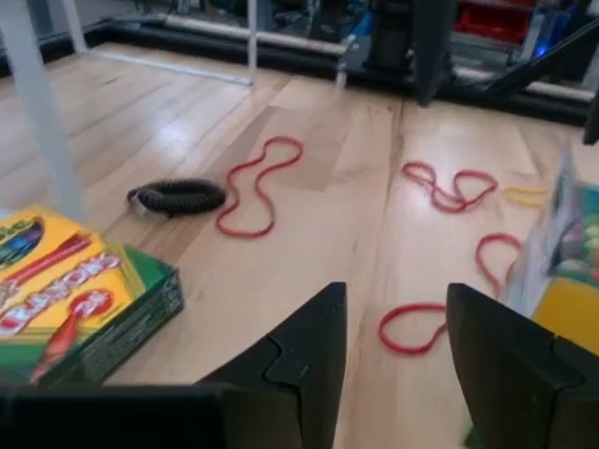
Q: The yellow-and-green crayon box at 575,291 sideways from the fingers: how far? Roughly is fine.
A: 5 centimeters to the right.
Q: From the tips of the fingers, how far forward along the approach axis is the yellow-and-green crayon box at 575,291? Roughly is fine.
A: 1 centimeter.
